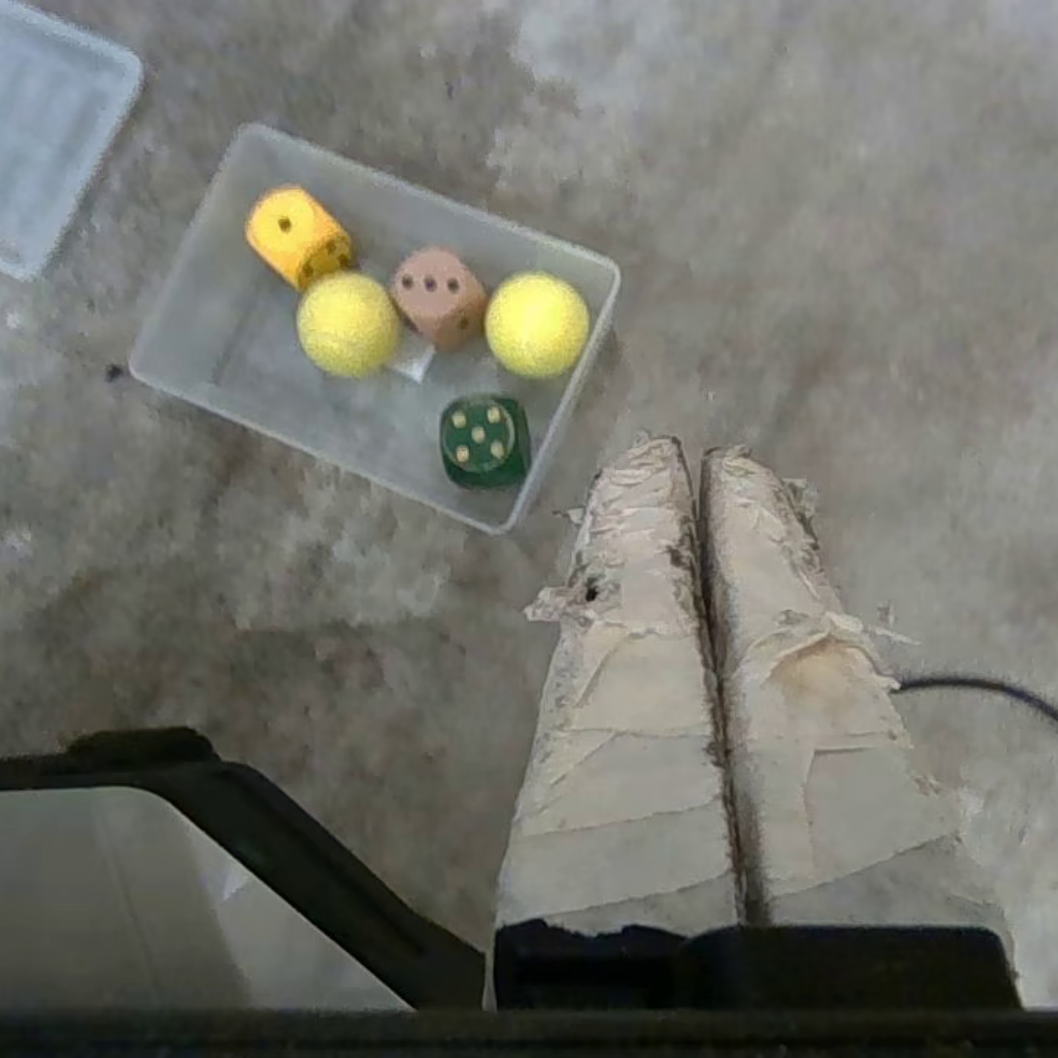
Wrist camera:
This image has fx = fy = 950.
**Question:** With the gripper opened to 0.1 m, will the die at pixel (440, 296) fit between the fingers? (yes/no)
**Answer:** yes

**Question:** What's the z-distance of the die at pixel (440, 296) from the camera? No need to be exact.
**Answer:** about 60 cm

